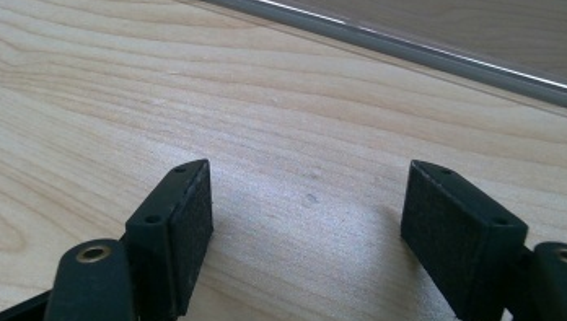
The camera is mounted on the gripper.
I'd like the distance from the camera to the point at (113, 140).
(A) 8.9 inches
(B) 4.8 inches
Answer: B
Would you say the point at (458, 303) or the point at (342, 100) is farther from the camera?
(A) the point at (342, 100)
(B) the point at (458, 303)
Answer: A
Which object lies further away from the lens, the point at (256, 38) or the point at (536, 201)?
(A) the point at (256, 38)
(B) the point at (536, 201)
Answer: A
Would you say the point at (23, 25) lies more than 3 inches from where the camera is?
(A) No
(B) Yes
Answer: B
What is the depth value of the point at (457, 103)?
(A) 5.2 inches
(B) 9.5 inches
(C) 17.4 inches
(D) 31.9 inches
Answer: A
